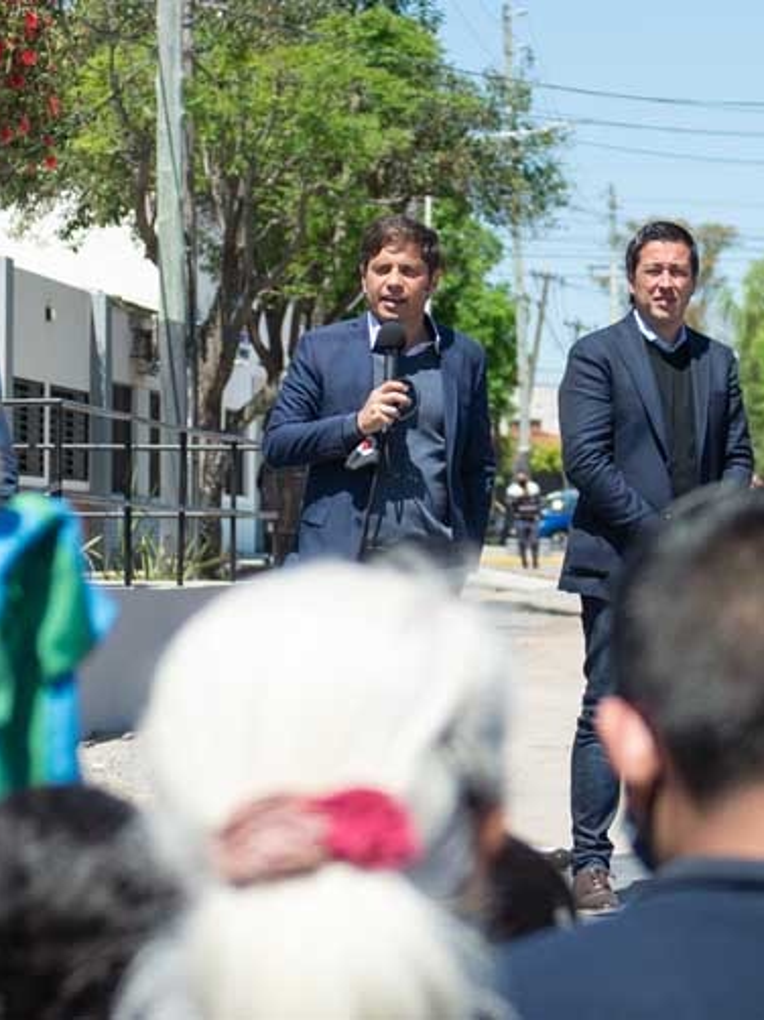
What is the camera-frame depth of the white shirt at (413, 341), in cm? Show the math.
Edges: (365, 333), (442, 336)
True span parallel to the image plane: about 20.2 cm
Span in pixels = sqrt((442 - 365)^2 + (336 - 333)^2) = 77 px
Focal length: about 2420 px
Depth = focal length * true span / span in pixels = 2420 * 20.2 / 77 = 634.9 cm
